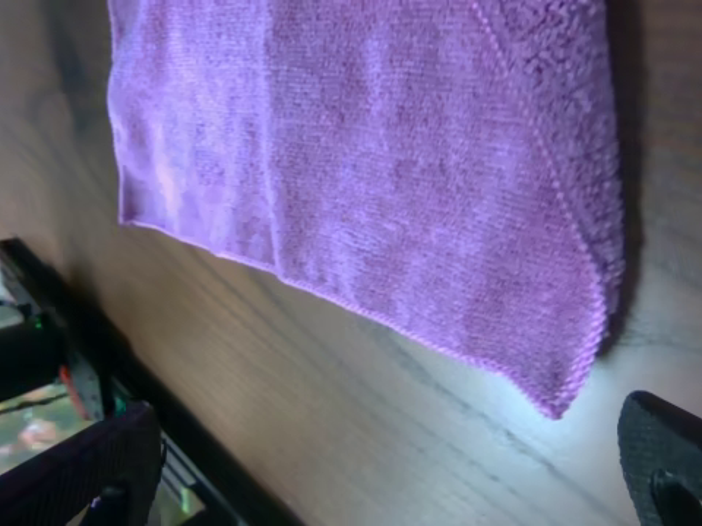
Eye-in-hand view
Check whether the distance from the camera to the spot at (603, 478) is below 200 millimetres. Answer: Yes.
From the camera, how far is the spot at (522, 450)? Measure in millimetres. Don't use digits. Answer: One hundred fifty-eight millimetres.
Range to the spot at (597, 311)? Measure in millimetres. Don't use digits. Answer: One hundred twenty-two millimetres.
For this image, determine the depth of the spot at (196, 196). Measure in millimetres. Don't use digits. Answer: Two hundred fifty-seven millimetres.
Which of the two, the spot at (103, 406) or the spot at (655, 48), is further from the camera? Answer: The spot at (103, 406).
